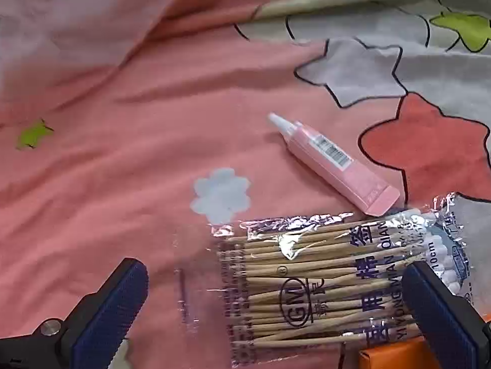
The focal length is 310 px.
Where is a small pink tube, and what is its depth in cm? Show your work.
Location: (333, 163)
Endpoints: (270, 121), (391, 208)
Span in the image = √((391 - 270)² + (208 - 121)²) = 149 px
Physical span ≈ 7.4 cm
Distance = focal length · physical span / span in the image = 310 · 7.4 / 149 = 15.4 cm
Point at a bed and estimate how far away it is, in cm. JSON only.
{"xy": [95, 211], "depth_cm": 14.1}
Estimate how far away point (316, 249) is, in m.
0.12
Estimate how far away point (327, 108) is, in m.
0.17
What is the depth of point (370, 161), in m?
0.15
